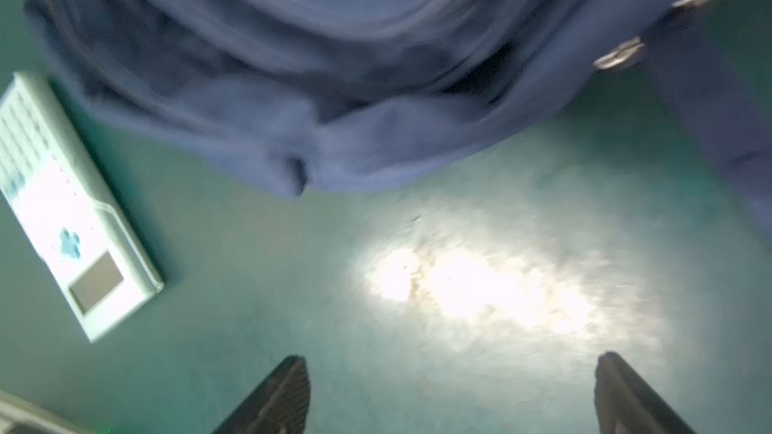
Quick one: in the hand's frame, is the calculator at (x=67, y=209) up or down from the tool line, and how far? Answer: down by 0.053 metres
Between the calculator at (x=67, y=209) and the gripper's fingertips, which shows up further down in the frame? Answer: the gripper's fingertips
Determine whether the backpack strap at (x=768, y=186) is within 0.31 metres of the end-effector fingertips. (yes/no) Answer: yes
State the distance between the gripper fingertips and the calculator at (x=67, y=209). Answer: about 0.311 metres
